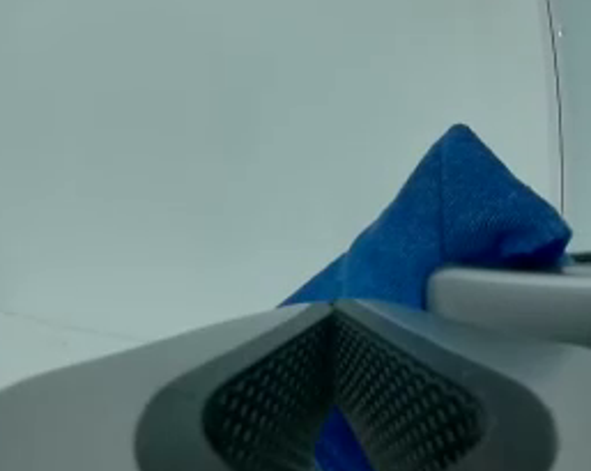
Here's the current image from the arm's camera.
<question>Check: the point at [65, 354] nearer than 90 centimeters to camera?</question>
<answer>yes</answer>
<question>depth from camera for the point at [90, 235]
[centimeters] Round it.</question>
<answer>78 centimeters</answer>
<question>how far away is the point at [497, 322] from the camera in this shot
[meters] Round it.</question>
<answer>0.09 meters</answer>
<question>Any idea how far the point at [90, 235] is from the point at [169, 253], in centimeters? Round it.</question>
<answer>19 centimeters</answer>
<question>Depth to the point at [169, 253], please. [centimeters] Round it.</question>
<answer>81 centimeters</answer>
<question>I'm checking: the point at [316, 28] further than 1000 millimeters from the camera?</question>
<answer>no</answer>
